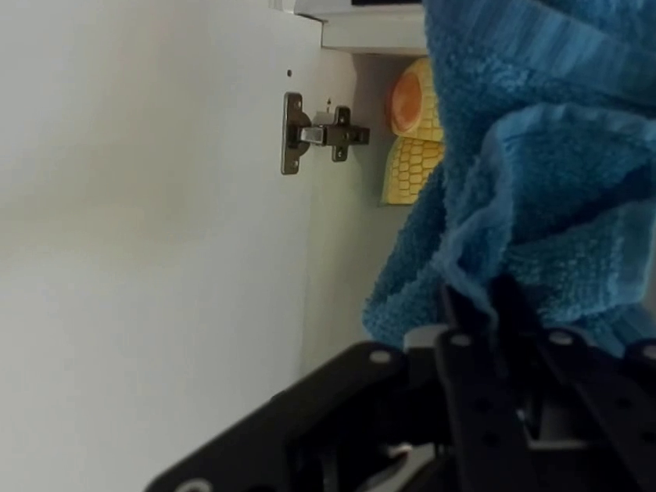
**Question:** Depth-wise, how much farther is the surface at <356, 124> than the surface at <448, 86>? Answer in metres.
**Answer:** 0.400 meters

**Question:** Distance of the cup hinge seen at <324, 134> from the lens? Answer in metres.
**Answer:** 0.497 meters

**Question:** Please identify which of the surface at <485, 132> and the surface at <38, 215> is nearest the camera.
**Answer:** The surface at <485, 132>

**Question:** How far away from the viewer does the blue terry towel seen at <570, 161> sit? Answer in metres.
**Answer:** 0.145 meters

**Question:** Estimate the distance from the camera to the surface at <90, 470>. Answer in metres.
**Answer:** 0.392 meters

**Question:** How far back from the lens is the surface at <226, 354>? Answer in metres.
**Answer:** 0.473 meters

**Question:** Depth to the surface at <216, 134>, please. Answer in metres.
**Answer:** 0.418 meters

